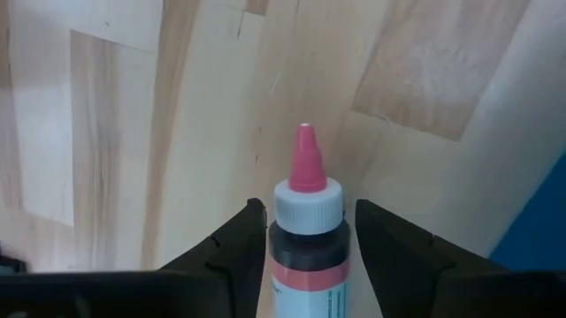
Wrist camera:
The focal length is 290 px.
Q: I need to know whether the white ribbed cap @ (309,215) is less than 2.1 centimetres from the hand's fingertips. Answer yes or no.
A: yes
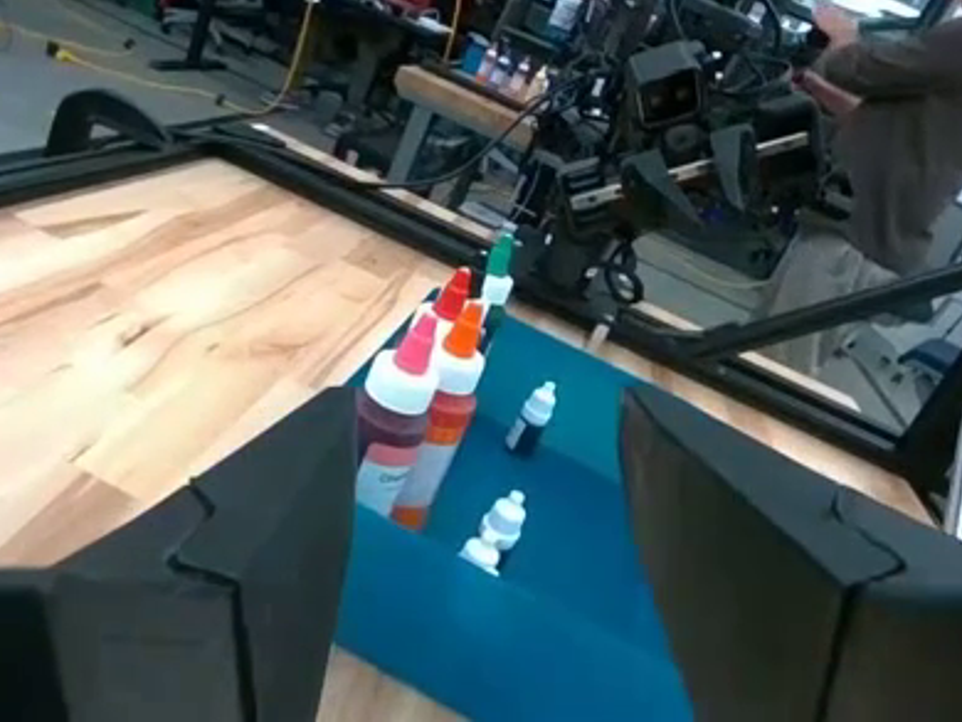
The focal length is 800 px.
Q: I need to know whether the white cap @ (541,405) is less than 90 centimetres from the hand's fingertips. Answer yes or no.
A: yes
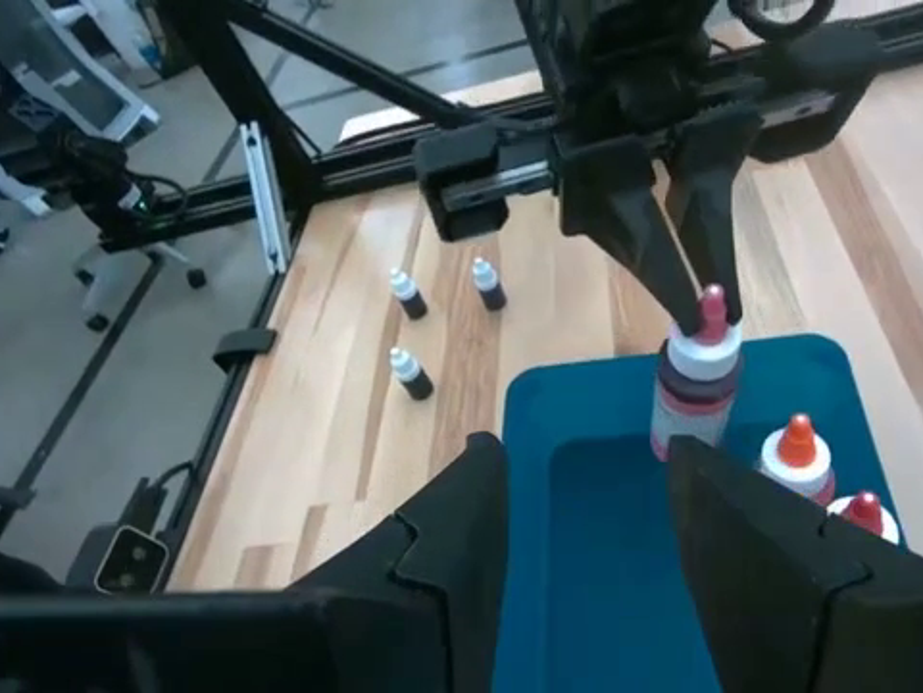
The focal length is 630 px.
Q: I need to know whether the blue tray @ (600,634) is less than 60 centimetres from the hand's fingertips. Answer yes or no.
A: yes
